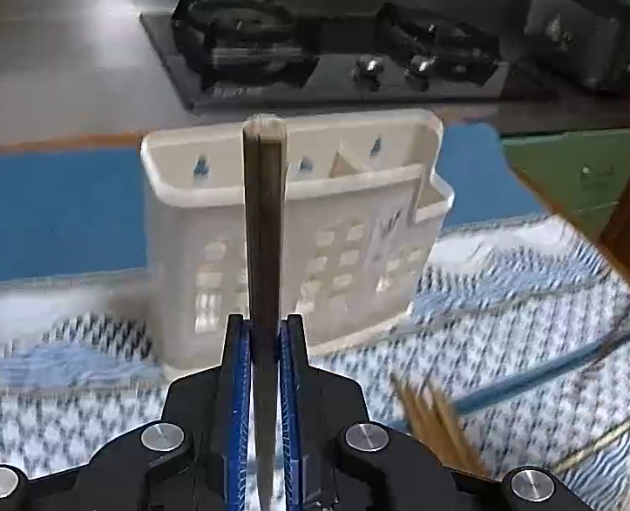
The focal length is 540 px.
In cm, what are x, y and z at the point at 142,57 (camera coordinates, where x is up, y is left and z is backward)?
(31.0, 27.0, -77.2)

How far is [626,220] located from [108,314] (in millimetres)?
1345

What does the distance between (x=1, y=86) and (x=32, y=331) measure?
47.3 centimetres

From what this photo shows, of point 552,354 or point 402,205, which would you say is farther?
point 552,354

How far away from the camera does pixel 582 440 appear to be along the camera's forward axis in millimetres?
345

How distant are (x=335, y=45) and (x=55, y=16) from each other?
550 millimetres

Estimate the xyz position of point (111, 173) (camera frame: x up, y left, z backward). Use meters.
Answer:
(0.073, 0.186, -0.464)

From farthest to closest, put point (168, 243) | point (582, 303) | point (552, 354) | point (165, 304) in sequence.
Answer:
point (582, 303), point (552, 354), point (165, 304), point (168, 243)

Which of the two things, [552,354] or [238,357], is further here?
[552,354]

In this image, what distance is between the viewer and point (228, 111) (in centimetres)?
67.0

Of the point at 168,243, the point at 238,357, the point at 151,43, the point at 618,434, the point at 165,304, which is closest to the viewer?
the point at 238,357

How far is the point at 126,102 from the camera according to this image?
647 mm

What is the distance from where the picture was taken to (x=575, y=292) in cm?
46.8

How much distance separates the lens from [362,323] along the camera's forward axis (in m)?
0.38

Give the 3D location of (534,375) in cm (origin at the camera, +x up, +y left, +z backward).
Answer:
(-9.5, -17.0, -38.5)

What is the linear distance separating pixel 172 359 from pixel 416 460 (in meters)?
0.27

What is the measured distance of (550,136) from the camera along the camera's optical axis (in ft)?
3.04

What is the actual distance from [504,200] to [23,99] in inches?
23.88

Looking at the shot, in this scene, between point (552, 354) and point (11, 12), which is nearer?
point (552, 354)

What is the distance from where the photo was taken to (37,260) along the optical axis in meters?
0.38

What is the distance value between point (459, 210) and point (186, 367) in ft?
1.08

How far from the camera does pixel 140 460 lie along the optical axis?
0.07 m

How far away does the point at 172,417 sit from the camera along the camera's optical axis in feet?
0.30
